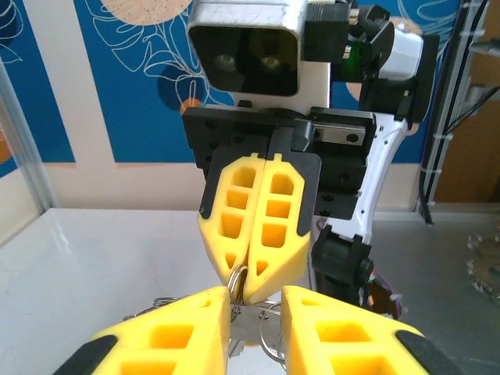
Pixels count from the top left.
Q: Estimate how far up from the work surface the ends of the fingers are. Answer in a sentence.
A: The fingertips are 365 mm off the work surface.
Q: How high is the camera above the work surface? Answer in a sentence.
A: The camera is 440 mm above the work surface.
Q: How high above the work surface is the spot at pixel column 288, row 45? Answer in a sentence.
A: Measured up from the work surface, the spot at pixel column 288, row 45 is at 432 mm.
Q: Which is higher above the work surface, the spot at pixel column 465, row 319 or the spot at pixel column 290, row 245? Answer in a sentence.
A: The one that's higher is the spot at pixel column 290, row 245.
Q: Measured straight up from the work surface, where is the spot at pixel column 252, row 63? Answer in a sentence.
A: The spot at pixel column 252, row 63 is 425 mm above the work surface.
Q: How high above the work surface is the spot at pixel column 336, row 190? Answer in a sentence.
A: The spot at pixel column 336, row 190 is 350 mm above the work surface.
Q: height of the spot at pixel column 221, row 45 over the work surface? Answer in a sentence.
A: The spot at pixel column 221, row 45 is 432 mm above the work surface.
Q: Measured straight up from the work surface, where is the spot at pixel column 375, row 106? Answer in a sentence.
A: Measured up from the work surface, the spot at pixel column 375, row 106 is at 319 mm.
